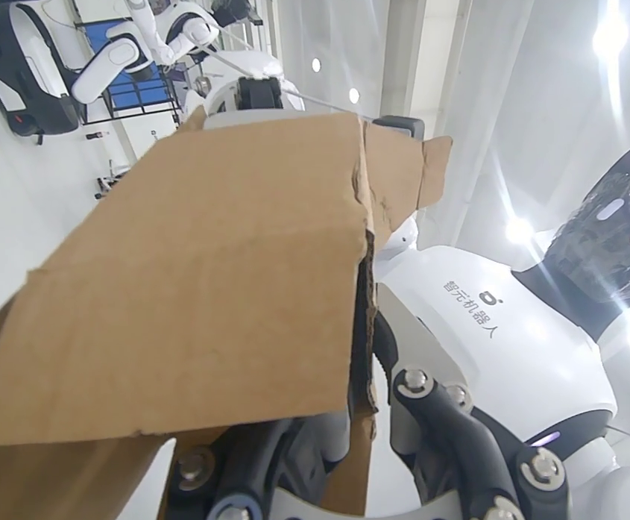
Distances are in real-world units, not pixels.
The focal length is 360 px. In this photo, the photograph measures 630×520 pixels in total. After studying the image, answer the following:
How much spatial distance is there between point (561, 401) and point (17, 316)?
14.83 inches

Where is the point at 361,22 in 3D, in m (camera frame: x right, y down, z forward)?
(0.657, -3.392, 5.170)

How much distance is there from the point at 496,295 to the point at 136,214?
0.35 m

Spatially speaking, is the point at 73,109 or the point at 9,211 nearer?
the point at 9,211

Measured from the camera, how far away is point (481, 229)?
198.23 inches

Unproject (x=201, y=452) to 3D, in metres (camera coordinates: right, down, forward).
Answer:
(-0.024, 0.041, 0.075)

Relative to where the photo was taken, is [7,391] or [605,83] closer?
[7,391]

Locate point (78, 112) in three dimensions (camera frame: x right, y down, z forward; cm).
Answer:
(-141.0, -87.9, 232.3)

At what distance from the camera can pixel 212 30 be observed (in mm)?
2288

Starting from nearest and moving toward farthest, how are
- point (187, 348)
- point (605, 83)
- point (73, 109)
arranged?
point (187, 348) < point (73, 109) < point (605, 83)

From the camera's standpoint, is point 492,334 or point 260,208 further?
point 492,334

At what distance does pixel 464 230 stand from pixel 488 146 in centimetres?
127.0

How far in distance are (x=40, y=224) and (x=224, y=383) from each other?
106.63 inches

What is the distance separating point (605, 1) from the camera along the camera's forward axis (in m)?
3.21

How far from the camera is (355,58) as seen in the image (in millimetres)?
5645

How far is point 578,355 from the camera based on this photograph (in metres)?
0.33

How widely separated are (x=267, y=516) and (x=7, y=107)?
2.68 metres

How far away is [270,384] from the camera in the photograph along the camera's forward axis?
69 mm

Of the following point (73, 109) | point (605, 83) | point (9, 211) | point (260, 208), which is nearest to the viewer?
point (260, 208)

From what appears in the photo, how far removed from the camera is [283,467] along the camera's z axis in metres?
0.07

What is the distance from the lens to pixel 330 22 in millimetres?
5650

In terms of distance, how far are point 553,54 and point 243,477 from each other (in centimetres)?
528.9

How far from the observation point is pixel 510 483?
0.06 m
